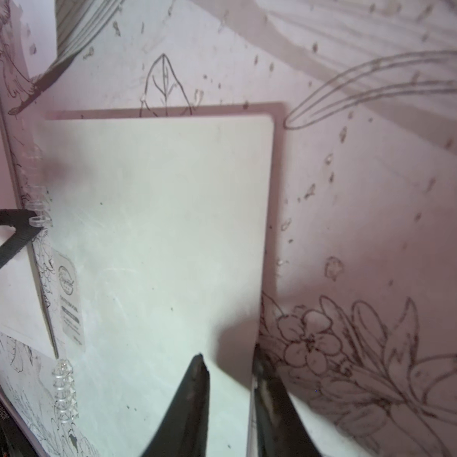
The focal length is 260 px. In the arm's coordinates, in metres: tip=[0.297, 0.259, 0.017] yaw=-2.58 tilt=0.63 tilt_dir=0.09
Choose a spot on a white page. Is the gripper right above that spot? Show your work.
White page: at (157, 187)
Going straight down, the gripper lands at: (241, 358)
Gap right in the image: about -0.038 m
Gap up in the image: about 0.062 m
Image right, in the arm's axes = (cos(yaw), sin(yaw)) = (cos(-2.58), sin(-2.58)) = (-0.846, -0.533)
Image up, in the arm's axes = (-sin(yaw), cos(yaw)) = (0.533, -0.846)
Move = gap right * image right + gap up * image up = -0.038 * (-0.846, -0.533) + 0.062 * (0.533, -0.846) = (0.065, -0.032) m
Goal = tip + move = (0.297, 0.259) + (0.065, -0.032) = (0.362, 0.227) m
Length of the move = sqrt(0.065^2 + (-0.032)^2) = 0.072 m
Lined up (within 0.02 m)? 0.072 >= 0.02, so no
